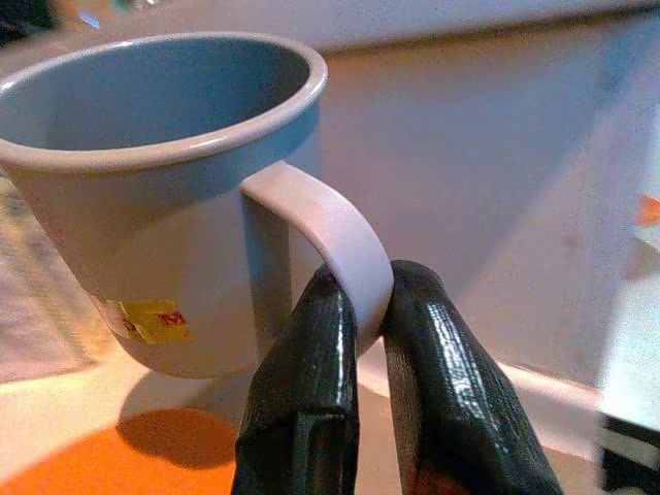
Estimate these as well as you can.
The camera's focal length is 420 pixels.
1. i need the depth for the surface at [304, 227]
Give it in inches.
3.2 inches.
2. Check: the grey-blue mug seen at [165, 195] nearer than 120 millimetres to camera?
Yes.
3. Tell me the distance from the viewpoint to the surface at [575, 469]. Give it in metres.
0.211 metres.
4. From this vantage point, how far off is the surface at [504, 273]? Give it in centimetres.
20.1 centimetres.
